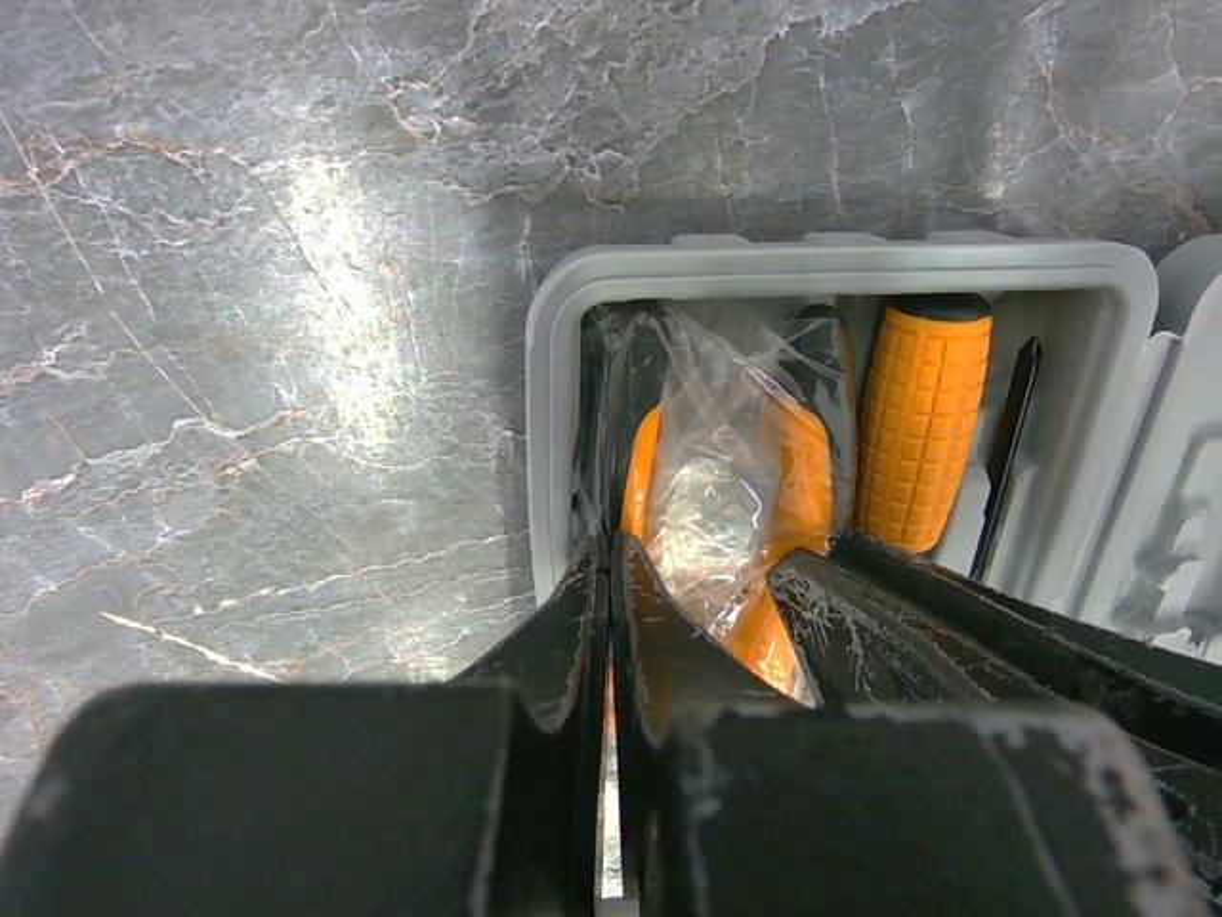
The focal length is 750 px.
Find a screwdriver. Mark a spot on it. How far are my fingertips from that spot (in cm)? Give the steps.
Where the fingertips would meet: at (612, 559), depth: about 14.9 cm
Screwdriver: at (930, 352), depth: about 14.3 cm
Ahead = object depth - fingertip depth = 14.3 - 14.9 = -0.6 cm
Right of the fingertips: about 6.1 cm
Down from the fingertips: about -4.0 cm
Straight-line distance = sqrt(ahead^2 + right^2 + down^2) = sqrt((-0.6)^2 + 6.1^2 + (-4.0)^2) = 7.3 cm
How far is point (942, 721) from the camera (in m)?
0.03
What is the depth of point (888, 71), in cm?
13.8
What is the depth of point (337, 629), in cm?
18.2
